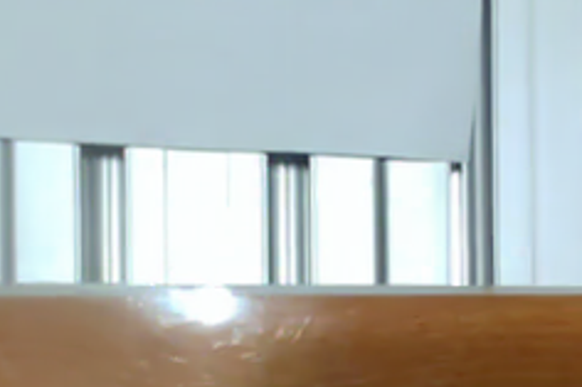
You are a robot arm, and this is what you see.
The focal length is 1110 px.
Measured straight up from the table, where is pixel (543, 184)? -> 0.0 cm.
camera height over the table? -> 26.9 cm.
